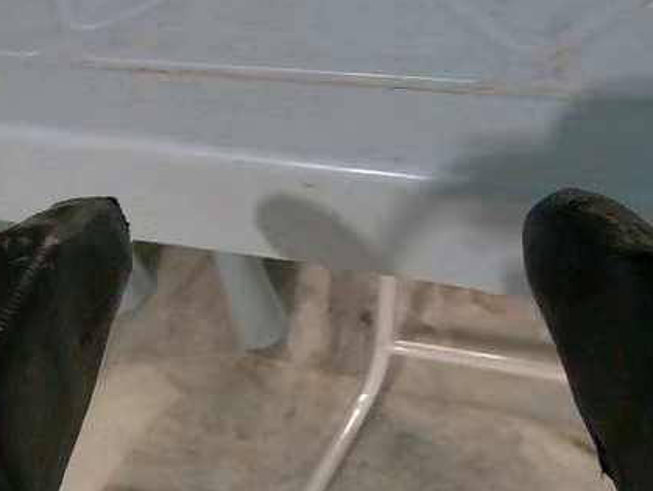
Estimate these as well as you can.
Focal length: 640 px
In this image, the depth of pixel [318, 211] is roughly 16 centimeters.
Along the viewing axis, pixel [175, 69] lies beyond pixel [636, 306] by 11 centimeters.
The camera is separated from pixel [317, 209] by 16 centimeters.
The distance between the camera and pixel [504, 468] comes out to 86 centimeters.
Between pixel [496, 488] and pixel [176, 77], the one more in the foreground is pixel [176, 77].
distance from pixel [496, 488] to pixel [504, 468] is roughly 3 centimeters
